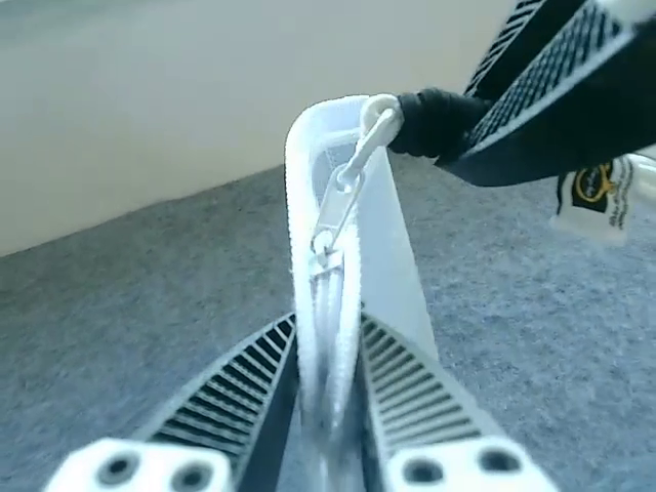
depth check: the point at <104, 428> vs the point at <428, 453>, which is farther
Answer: The point at <104, 428>.
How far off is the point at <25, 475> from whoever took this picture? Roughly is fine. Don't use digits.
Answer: Twelve inches.
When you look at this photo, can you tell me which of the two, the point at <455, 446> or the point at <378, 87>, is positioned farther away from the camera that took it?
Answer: The point at <378, 87>.
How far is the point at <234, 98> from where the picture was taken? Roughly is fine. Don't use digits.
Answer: Twenty-one inches.
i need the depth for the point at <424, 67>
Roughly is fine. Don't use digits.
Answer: Twenty-two inches.
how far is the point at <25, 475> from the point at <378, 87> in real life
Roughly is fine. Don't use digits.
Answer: Twenty inches.
